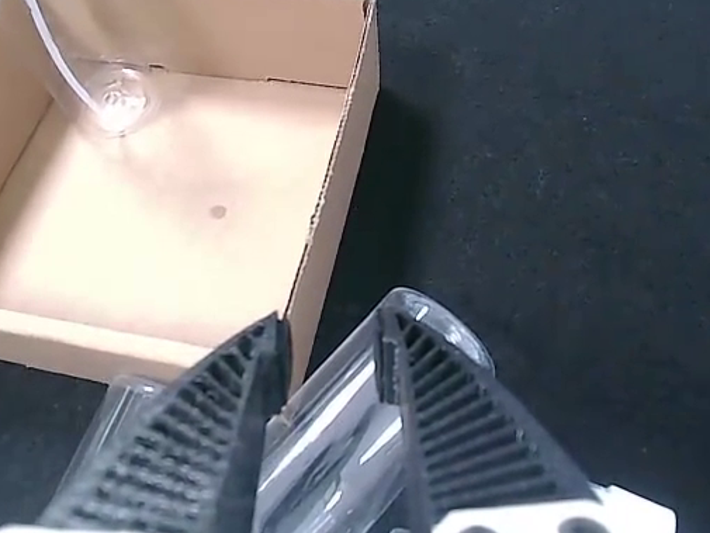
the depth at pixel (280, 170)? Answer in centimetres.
25.6 centimetres.
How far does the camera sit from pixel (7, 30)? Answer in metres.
0.247 metres.
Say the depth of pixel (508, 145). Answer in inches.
9.9 inches.
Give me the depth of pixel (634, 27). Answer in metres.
0.270 metres.
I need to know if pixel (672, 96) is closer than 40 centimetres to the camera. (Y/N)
Y.
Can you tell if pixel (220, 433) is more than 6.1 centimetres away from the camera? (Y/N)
Y.
